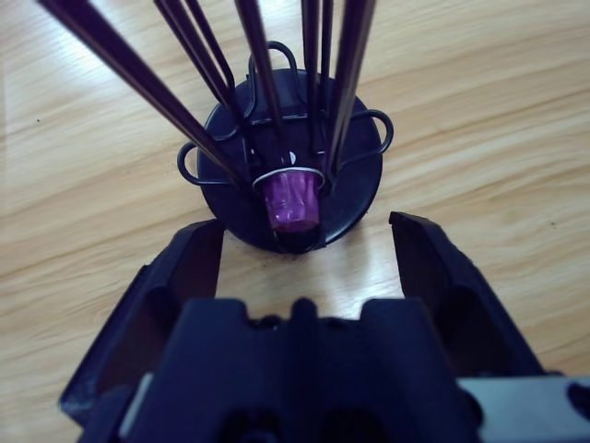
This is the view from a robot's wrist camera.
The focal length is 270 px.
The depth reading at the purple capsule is thirteen centimetres.
